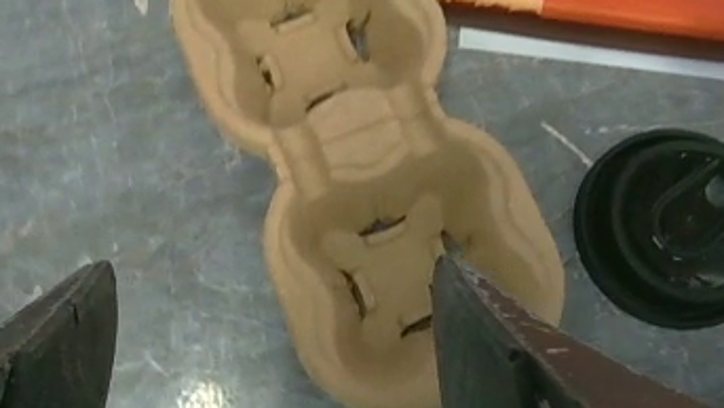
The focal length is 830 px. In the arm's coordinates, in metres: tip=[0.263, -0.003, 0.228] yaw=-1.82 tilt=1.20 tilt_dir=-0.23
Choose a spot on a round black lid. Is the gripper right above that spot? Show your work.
Round black lid: pixel (680, 233)
Spot straight below the gripper: (296, 379)
Offset right in the picture ≈ 0.164 m
Offset up in the picture ≈ 0.058 m
Picture right, in the arm's axes = (cos(yaw), sin(yaw)) = (cos(-1.82), sin(-1.82)) = (-0.247, -0.969)
Picture up, in the arm's axes = (-sin(yaw), cos(yaw)) = (0.969, -0.247)
Move = offset right × picture right + offset up × picture up = 0.164 × (-0.247, -0.969) + 0.058 × (0.969, -0.247) = (0.016, -0.173) m
New position = tip + move = (0.263, -0.003) + (0.016, -0.173) = (0.279, -0.176) m
Length of the move = √(0.016² + (-0.173)²) = 0.174 m
Lined up (within 0.02 m)? 0.174 ≥ 0.02, so no
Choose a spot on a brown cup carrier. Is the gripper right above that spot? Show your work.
Brown cup carrier: pixel (305, 11)
Spot straight below the gripper: (296, 379)
Offset right in the picture ≈ 0.005 m
Offset up in the picture ≈ 0.165 m
Picture right, in the arm's axes = (cos(yaw), sin(yaw)) = (cos(-1.82), sin(-1.82)) = (-0.247, -0.969)
Picture up, in the arm's axes = (-sin(yaw), cos(yaw)) = (0.969, -0.247)
Move = offset right × picture right + offset up × picture up = 0.005 × (-0.247, -0.969) + 0.165 × (0.969, -0.247) = (0.159, -0.046) m
New position = tip + move = (0.263, -0.003) + (0.159, -0.046) = (0.422, -0.049) m
Length of the move = √(0.159² + (-0.046)²) = 0.166 m
Lined up (within 0.02 m)? 0.166 ≥ 0.02, so no
